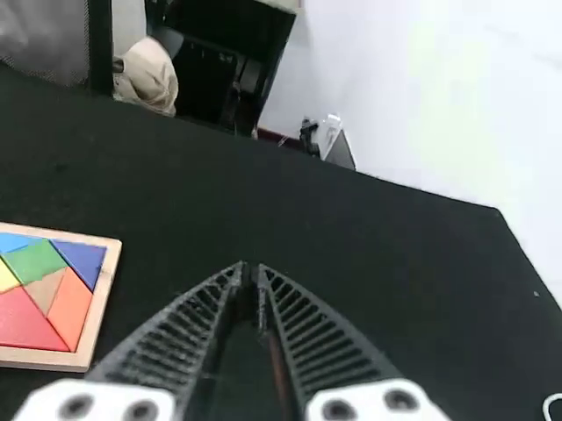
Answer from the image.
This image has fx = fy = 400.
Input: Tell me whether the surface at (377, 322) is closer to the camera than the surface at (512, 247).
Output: Yes
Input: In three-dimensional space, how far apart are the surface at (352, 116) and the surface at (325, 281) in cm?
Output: ~105.2cm
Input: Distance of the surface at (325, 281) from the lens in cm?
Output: ~39.9cm
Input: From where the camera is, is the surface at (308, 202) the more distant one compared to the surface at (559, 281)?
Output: No
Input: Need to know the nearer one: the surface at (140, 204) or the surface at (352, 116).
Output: The surface at (140, 204)
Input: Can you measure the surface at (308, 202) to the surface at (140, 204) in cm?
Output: ~19.8cm
